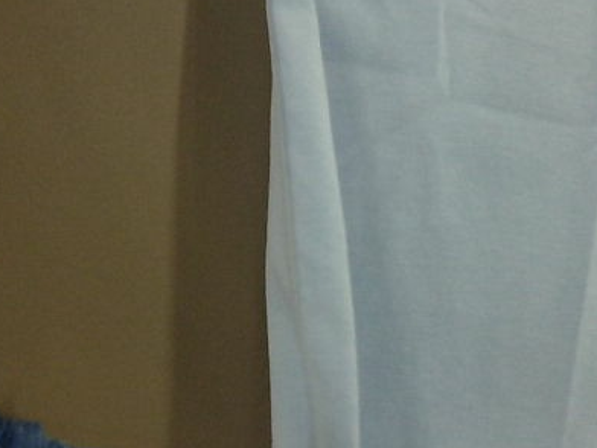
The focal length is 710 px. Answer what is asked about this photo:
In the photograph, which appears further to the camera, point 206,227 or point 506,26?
point 506,26

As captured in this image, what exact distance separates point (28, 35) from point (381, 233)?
113 millimetres

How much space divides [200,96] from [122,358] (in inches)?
2.94

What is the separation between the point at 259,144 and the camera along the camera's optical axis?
0.202 metres

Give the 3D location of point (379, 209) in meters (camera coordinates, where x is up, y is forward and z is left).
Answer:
(0.004, 0.210, -0.024)

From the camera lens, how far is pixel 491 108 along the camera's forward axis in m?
0.221

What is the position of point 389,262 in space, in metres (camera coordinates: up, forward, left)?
(-0.011, 0.209, -0.027)

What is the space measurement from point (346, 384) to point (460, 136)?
0.291ft

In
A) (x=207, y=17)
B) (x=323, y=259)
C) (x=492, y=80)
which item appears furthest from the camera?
(x=492, y=80)

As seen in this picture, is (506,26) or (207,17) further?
(506,26)

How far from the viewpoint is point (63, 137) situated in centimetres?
19.0

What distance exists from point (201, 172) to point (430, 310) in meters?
0.078

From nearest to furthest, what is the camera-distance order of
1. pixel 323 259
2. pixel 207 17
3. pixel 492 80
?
1. pixel 323 259
2. pixel 207 17
3. pixel 492 80

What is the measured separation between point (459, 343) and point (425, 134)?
6.3 centimetres

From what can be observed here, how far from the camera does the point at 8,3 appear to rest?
0.619 ft

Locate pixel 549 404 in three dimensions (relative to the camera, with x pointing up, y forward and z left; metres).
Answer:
(-0.055, 0.219, -0.076)

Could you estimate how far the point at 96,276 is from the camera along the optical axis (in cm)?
18.9

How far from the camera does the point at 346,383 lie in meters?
0.172

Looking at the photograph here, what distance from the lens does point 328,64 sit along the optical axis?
0.209 meters

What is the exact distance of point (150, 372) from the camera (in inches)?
7.53

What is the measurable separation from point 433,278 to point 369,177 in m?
0.036

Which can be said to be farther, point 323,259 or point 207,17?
point 207,17

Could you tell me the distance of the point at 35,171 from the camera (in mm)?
188
